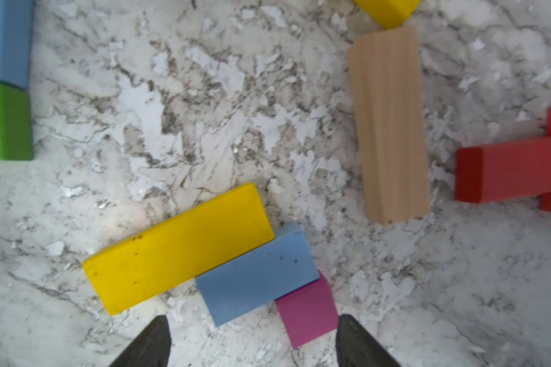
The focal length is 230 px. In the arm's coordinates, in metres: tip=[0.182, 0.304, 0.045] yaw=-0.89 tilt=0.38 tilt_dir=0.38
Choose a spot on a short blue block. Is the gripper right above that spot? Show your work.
Short blue block: pixel (267, 273)
Spot straight below the gripper: (242, 299)
Gap right in the picture ≈ 0.013 m
Gap up in the picture ≈ 0.013 m
Picture right, in the arm's axes = (cos(yaw), sin(yaw)) = (cos(-0.89), sin(-0.89)) = (0.629, -0.777)
Picture up, in the arm's axes = (-sin(yaw), cos(yaw)) = (0.777, 0.629)
Move = gap right × picture right + gap up × picture up = 0.013 × (0.629, -0.777) + 0.013 × (0.777, 0.629) = (0.018, -0.002) m
Target = tip + move = (0.182, 0.304) + (0.018, -0.002) = (0.200, 0.302) m
Distance to move = √(0.018² + (-0.002)²) = 0.018 m
Lined up (within 0.02 m)? 0.018 < 0.02, so yes
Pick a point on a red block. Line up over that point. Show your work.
Red block: pixel (511, 170)
Spot straight below the gripper: (242, 299)
Gap right in the picture ≈ 0.148 m
Gap up in the picture ≈ 0.063 m
Picture right, in the arm's axes = (cos(yaw), sin(yaw)) = (cos(-0.89), sin(-0.89)) = (0.629, -0.777)
Picture up, in the arm's axes = (-sin(yaw), cos(yaw)) = (0.777, 0.629)
Move = gap right × picture right + gap up × picture up = 0.148 × (0.629, -0.777) + 0.063 × (0.777, 0.629) = (0.142, -0.075) m
Target = tip + move = (0.182, 0.304) + (0.142, -0.075) = (0.324, 0.229) m
Distance to move = √(0.142² + (-0.075)²) = 0.161 m
Lined up to begin with (within 0.02 m)? 0.161 ≥ 0.02, so no
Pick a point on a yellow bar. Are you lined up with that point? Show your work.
Yellow bar: pixel (160, 257)
Spot straight below the gripper: (242, 299)
Gap right in the picture ≈ -0.041 m
Gap up in the picture ≈ 0.023 m
Picture right, in the arm's axes = (cos(yaw), sin(yaw)) = (cos(-0.89), sin(-0.89)) = (0.629, -0.777)
Picture up, in the arm's axes = (-sin(yaw), cos(yaw)) = (0.777, 0.629)
Move = gap right × picture right + gap up × picture up = -0.041 × (0.629, -0.777) + 0.023 × (0.777, 0.629) = (-0.008, 0.046) m
Target = tip + move = (0.182, 0.304) + (-0.008, 0.046) = (0.174, 0.350) m
Distance to move = √((-0.008)² + 0.046²) = 0.047 m
Lined up (within 0.02 m)? 0.047 ≥ 0.02, so no
